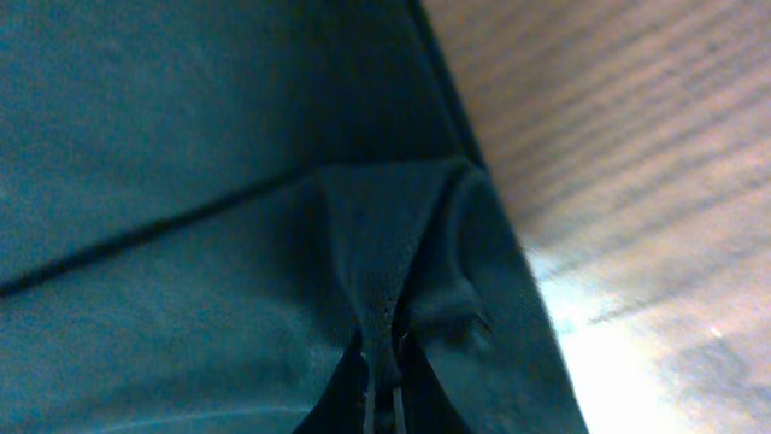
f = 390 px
Input: The garment located at x=242, y=174 is the target. How far do I shift sideways and vertically to align? Answer in cm.
Output: Left: 3.7 centimeters, then up: 3.8 centimeters.
Input: 1 centimeter forward along the gripper axis — would that still leave it short of the garment located at x=242, y=174? (yes/no)
Output: Yes.
